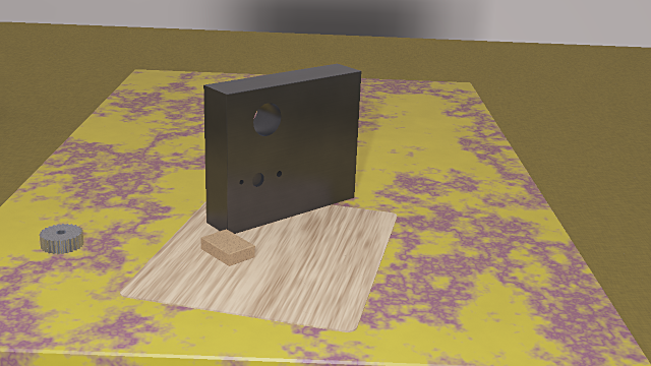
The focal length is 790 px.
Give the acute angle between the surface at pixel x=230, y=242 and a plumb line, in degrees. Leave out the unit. 90
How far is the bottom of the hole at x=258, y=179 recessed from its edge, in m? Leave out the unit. 0.005
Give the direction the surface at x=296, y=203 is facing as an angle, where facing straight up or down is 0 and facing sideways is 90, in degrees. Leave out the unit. 90
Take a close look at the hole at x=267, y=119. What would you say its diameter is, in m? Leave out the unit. 0.038
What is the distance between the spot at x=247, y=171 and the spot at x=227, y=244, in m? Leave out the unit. 0.090
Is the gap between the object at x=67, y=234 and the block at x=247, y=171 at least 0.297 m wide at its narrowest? No.
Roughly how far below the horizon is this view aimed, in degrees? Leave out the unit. 22
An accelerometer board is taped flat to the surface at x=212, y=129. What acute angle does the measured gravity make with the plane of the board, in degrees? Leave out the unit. 0
